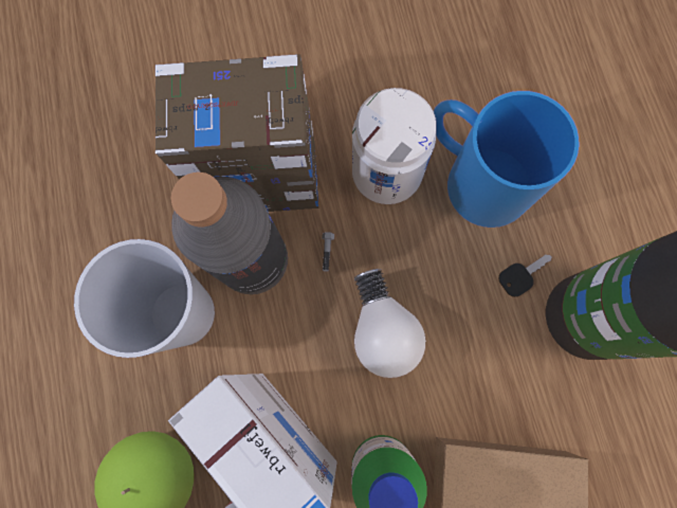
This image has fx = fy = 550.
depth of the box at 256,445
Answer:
Roughly 31.1 centimetres.
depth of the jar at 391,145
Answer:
Roughly 41.0 centimetres.
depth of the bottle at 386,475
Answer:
Roughly 34.6 centimetres.
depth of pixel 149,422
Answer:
Roughly 47.3 centimetres.
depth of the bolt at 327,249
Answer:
Roughly 49.4 centimetres.
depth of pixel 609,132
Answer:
Roughly 51.9 centimetres.
